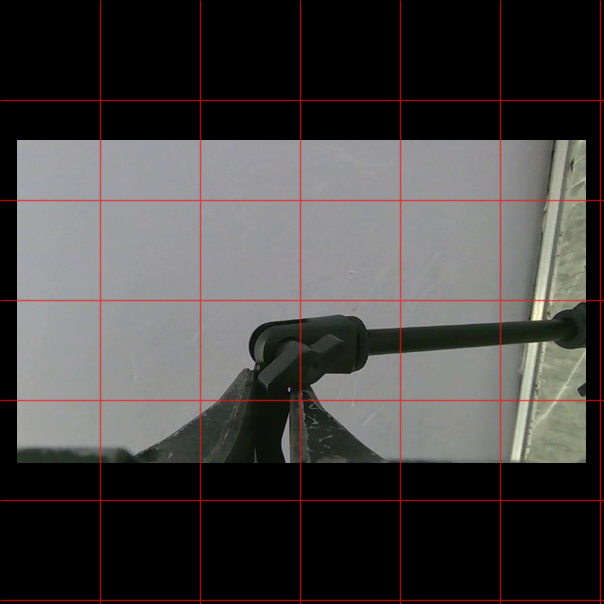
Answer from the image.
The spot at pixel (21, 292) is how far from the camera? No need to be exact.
9 inches or so.

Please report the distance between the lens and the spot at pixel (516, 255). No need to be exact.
I'd say 17 inches.

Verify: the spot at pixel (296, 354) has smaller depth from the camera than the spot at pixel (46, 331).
Yes

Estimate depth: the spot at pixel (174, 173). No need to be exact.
Depth: 11 inches.

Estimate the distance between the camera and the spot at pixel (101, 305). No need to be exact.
Approximately 10 inches.

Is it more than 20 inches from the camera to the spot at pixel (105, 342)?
No

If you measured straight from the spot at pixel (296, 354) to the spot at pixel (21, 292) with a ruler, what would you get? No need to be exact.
It's about 8 inches.

